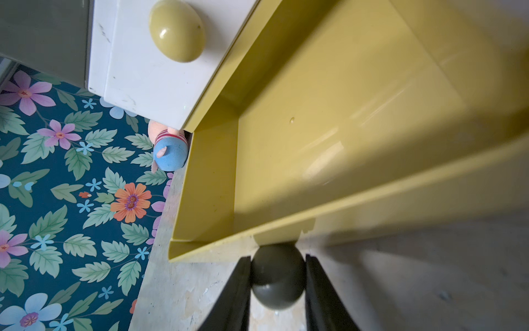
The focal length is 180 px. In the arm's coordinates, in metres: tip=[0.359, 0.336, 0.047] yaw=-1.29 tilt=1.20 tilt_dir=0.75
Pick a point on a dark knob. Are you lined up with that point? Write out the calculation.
Dark knob: at (277, 279)
Spot straight below the gripper: (274, 266)
Error right in the picture ≈ 0.011 m
Error up in the picture ≈ -0.004 m
Picture right, in the arm's axes = (cos(yaw), sin(yaw)) = (cos(-1.29), sin(-1.29)) = (0.277, -0.961)
Picture up, in the arm's axes = (-sin(yaw), cos(yaw)) = (0.961, 0.277)
Move = error right × picture right + error up × picture up = 0.011 × (0.277, -0.961) + (-0.004) × (0.961, 0.277) = (-0.001, -0.012) m
New position = tip + move = (0.359, 0.336) + (-0.001, -0.012) = (0.358, 0.324) m
Length of the move = √((-0.001)² + (-0.012)²) = 0.012 m
Lined up (within 0.02 m)? 0.012 < 0.02, so yes
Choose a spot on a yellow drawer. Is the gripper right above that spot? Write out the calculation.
Yellow drawer: at (211, 177)
Spot straight below the gripper: (274, 266)
Error right in the picture ≈ -0.091 m
Error up in the picture ≈ 0.076 m
Picture right, in the arm's axes = (cos(yaw), sin(yaw)) = (cos(-1.29), sin(-1.29)) = (0.277, -0.961)
Picture up, in the arm's axes = (-sin(yaw), cos(yaw)) = (0.961, 0.277)
Move = error right × picture right + error up × picture up = -0.091 × (0.277, -0.961) + 0.076 × (0.961, 0.277) = (0.048, 0.109) m
New position = tip + move = (0.359, 0.336) + (0.048, 0.109) = (0.407, 0.445) m
Length of the move = √(0.048² + 0.109²) = 0.119 m
Lined up (within 0.02 m)? 0.119 ≥ 0.02, so no
